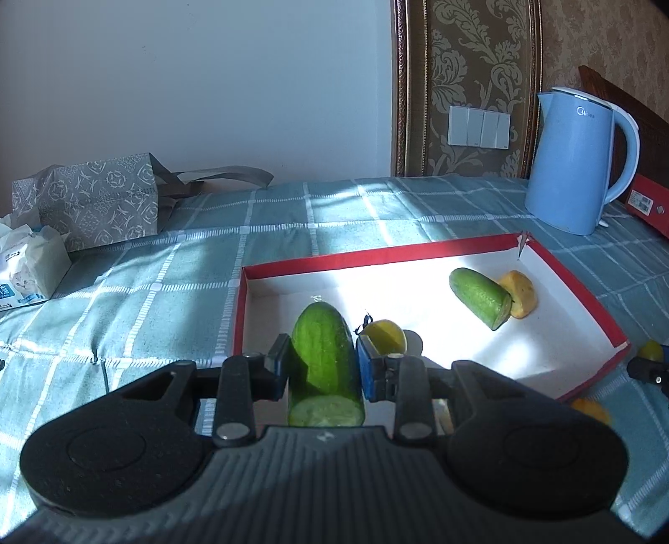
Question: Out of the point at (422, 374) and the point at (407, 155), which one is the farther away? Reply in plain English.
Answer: Farther: the point at (407, 155)

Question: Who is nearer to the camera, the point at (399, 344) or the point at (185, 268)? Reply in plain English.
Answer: I'd say the point at (399, 344).

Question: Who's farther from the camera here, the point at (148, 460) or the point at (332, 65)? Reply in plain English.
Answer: It's the point at (332, 65).

